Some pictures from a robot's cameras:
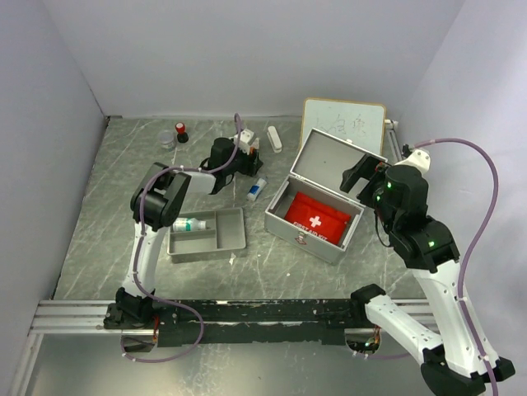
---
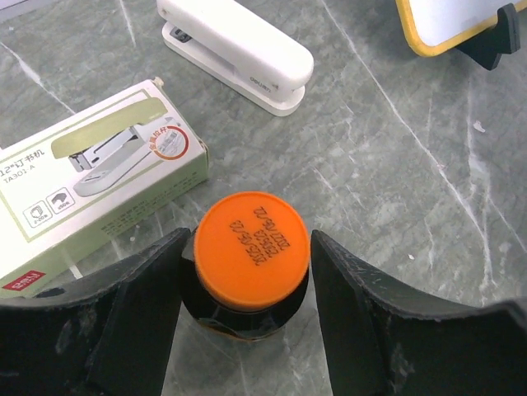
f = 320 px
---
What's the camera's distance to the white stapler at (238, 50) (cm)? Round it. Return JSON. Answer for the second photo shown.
{"result_cm": 18}

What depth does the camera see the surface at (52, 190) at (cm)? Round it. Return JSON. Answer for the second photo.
{"result_cm": 14}

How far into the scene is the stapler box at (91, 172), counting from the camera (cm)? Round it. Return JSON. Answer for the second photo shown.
{"result_cm": 14}

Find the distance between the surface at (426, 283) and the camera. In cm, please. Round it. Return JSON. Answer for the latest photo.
{"result_cm": 18}

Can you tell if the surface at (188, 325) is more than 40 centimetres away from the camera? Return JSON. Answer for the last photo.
{"result": false}

